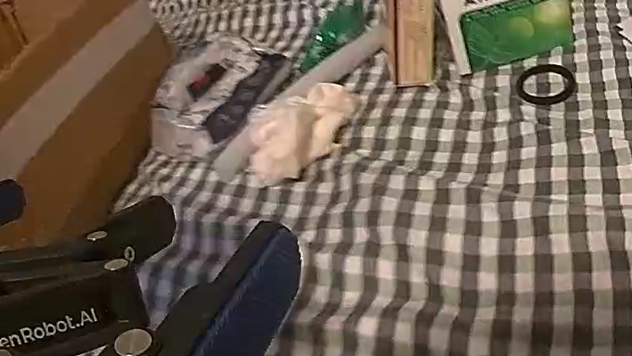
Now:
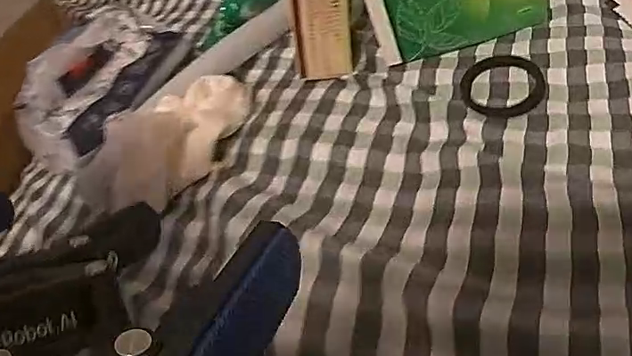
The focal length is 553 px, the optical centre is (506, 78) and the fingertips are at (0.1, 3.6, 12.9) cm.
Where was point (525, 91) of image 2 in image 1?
[561, 87]
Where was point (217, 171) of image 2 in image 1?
[338, 149]
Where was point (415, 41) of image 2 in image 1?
[481, 56]
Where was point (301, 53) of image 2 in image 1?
[396, 66]
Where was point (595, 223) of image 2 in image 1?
[615, 161]
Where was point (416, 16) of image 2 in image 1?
[482, 38]
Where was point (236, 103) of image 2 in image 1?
[346, 103]
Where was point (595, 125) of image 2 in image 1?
[610, 106]
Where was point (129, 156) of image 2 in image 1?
[269, 139]
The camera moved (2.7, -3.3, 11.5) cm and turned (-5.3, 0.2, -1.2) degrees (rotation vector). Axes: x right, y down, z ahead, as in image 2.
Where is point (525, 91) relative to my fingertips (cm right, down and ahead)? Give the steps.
Same point in image 1: (561, 87)
Lens distortion: small
Corrected for the turn = (561, 87) rotated by (5.3, -0.2, 1.2) degrees = (560, 37)
Disparity in y = 37 - 91 = -54 px
Pixels from centre = 37 - 78 = -41 px
Depth = (focal length · move down - pixels from centre · move ahead) / disparity = (553 · (-3.3) - (-41) · 11.5) / (-54) = (-1824.9 - (-471.5)) / (-54) = -1353.4 / (-54) = 25.1 cm
Right of the camera = (x - centre x) · depth / focal length = (525 - 506) · 25.1 / 553 = 0.9 cm
Down from the camera = (y - centre y) · depth / focal length = (91 - 78) · 25.1 / 553 = 0.6 cm
Offset = (right, down, depth) - fingertips = (0.9, 0.6, 25.1) - (0.1, 3.6, 12.9) = (0.8, -3.0, 12.2) cm
Would closing now pinch that exact spot? no
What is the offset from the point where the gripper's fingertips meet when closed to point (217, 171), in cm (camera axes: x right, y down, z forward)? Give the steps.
Same point in image 1: (338, 149)
Lens distortion: too large to triangulate
Estimated depth ≈ 24.0 cm
Right of the camera ≈ -14.1 cm
Down from the camera ≈ 4.5 cm
Offset = (right, down, depth) - fingertips = (-14.1, 4.5, 24.0) - (0.1, 3.6, 12.9) = (-14.2, 0.9, 11.1) cm
Would closing now pinch that exact spot? no
